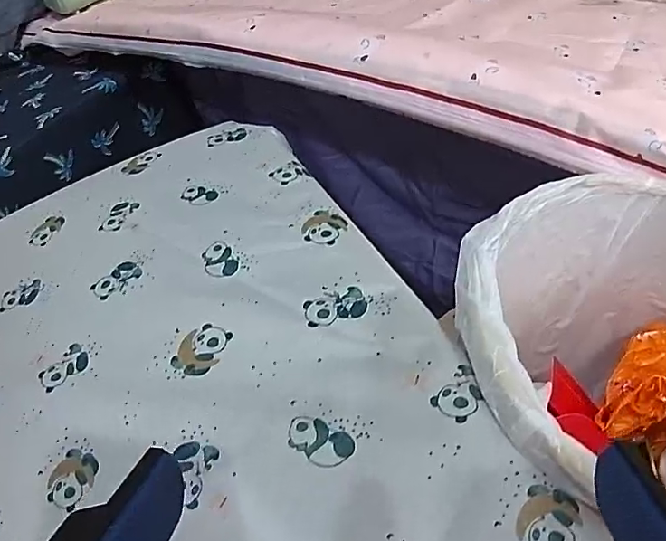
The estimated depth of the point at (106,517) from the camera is 86 millimeters.
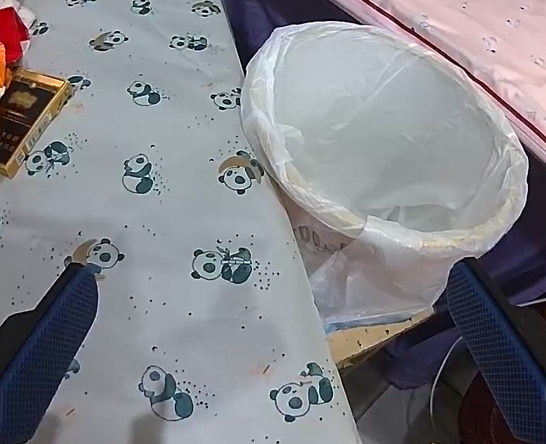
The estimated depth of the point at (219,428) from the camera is 209 millimeters.
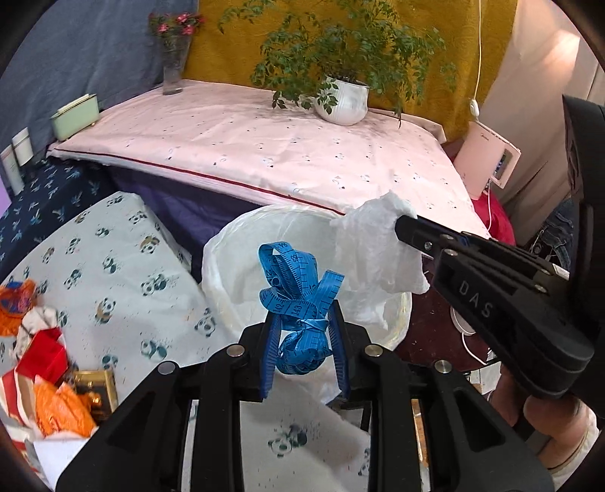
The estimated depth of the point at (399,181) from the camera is 438 millimeters.
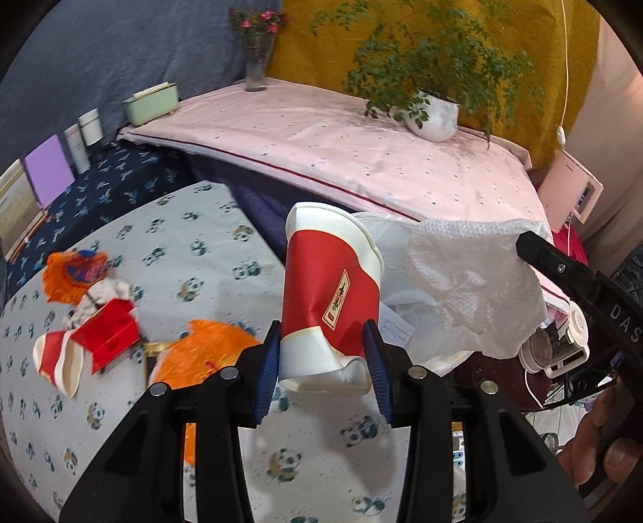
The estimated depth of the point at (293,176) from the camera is 418 millimeters.
